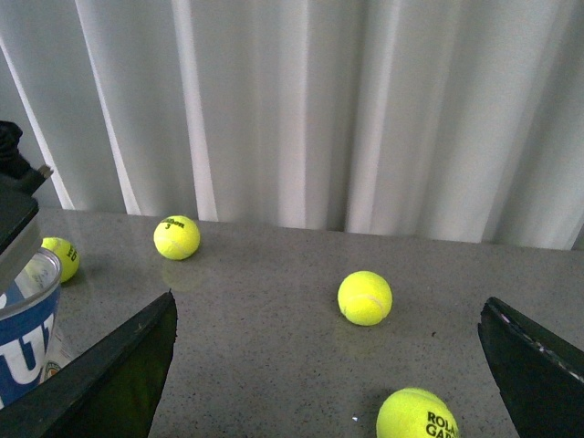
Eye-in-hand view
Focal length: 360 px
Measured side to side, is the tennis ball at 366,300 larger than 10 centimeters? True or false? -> false
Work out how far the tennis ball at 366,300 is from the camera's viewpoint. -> approx. 44.1 centimeters
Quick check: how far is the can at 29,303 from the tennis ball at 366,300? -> approx. 34.0 centimeters
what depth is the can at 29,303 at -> approx. 20.6 centimeters
